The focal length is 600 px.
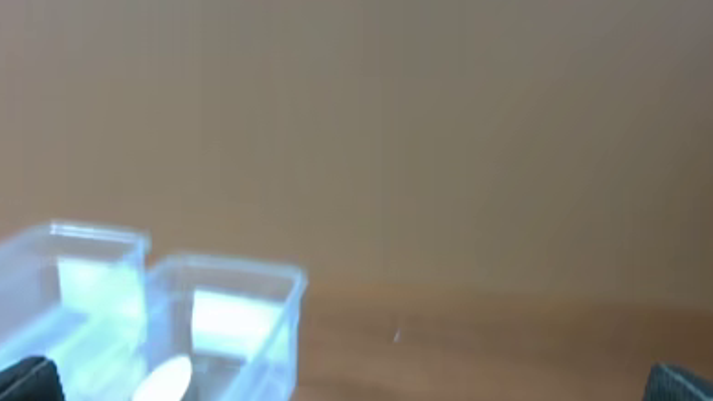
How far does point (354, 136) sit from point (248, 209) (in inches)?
6.07

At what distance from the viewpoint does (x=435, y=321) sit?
1.979 feet

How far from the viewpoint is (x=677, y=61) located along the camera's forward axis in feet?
1.789

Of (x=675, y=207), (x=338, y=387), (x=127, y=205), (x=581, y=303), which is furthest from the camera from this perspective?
(x=127, y=205)

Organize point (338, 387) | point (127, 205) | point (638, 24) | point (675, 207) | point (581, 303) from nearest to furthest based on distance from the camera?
point (338, 387) < point (638, 24) < point (675, 207) < point (581, 303) < point (127, 205)

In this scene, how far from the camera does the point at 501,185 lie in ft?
2.028

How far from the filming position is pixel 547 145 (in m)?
0.595

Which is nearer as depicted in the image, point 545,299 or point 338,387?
point 338,387

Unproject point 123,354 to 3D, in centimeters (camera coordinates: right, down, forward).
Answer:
(-19.3, 12.7, 49.6)

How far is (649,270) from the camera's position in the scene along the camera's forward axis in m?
0.624

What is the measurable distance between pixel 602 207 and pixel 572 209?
29 millimetres

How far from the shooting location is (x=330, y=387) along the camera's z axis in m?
0.506

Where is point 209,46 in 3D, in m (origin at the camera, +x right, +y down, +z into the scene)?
(-0.154, -0.162, 0.617)

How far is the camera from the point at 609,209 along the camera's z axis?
608mm

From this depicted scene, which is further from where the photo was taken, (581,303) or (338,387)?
(581,303)

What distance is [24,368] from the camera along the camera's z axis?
0.086m

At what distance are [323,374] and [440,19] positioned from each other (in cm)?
34.6

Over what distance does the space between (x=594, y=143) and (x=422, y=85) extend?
18.0 cm

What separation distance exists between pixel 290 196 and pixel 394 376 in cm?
23.8

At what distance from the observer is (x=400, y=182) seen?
63.6cm

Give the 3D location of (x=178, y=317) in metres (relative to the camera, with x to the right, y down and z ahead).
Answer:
(-0.156, 0.102, 0.526)

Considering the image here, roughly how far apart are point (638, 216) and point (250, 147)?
413mm

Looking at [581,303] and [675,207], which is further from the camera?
[581,303]
